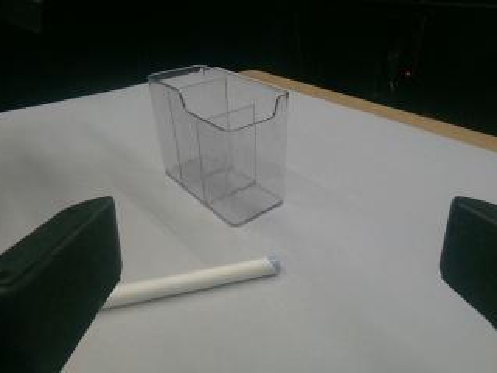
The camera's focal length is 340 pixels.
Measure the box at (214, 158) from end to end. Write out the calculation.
Physical span: about 13.3 cm
Opposite edges: (212, 210), (219, 69)
Span in the image = sqrt((219 - 212)^2 + (210 - 69)^2) = 141 px
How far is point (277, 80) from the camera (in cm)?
72.9
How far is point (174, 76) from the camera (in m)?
0.323
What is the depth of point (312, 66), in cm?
169.4
